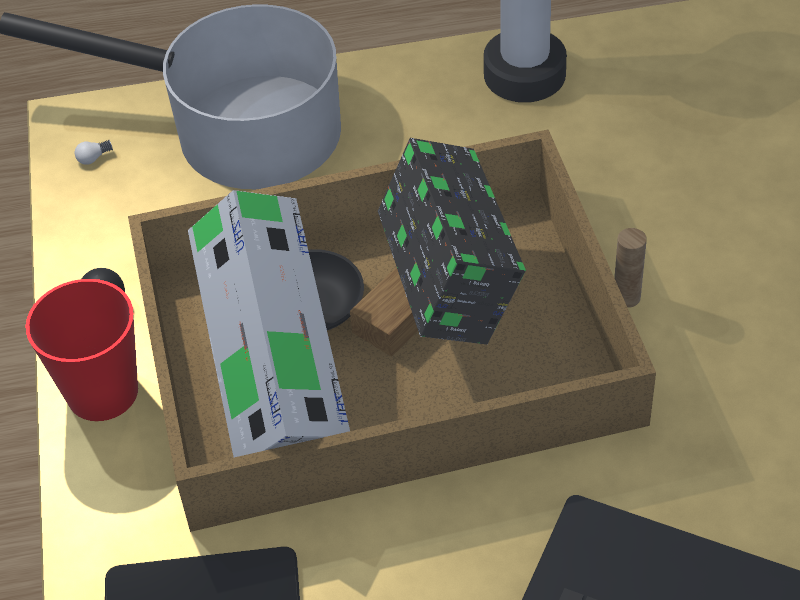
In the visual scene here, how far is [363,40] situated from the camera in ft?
9.40

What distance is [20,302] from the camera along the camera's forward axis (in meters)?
2.50

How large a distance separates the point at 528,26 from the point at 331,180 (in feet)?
0.89

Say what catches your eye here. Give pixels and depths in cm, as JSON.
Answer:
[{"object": "pot", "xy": [233, 83], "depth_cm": 167.2}, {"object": "cylinder", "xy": [630, 264], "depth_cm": 141.0}]

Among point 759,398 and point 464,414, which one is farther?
point 759,398

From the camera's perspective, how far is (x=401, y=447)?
130.5 centimetres

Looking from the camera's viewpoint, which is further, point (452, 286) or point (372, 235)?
point (372, 235)

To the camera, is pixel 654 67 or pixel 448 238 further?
pixel 654 67

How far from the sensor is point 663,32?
66.84 inches

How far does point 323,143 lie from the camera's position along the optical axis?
157.7cm

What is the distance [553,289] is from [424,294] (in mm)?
167

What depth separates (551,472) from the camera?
4.409ft

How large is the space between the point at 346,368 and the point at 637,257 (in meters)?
0.28

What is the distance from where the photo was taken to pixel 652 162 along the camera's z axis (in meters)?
1.57

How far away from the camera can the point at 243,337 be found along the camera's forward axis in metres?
1.32

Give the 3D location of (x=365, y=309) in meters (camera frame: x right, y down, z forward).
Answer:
(-0.031, 0.008, 1.424)

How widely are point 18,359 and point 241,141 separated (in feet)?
3.38

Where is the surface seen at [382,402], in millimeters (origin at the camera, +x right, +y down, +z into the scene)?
(-15, 90, 1396)
